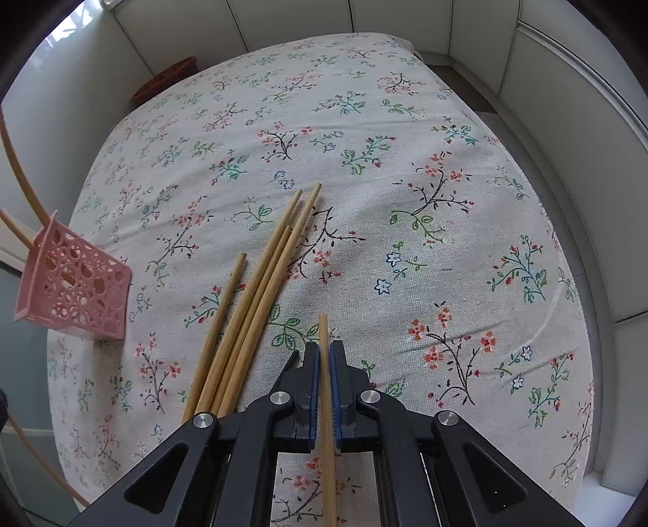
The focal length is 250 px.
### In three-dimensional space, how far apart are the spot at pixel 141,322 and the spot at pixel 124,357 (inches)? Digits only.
1.5

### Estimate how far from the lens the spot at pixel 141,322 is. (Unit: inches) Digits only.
6.3

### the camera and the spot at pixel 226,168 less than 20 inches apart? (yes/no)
Yes.

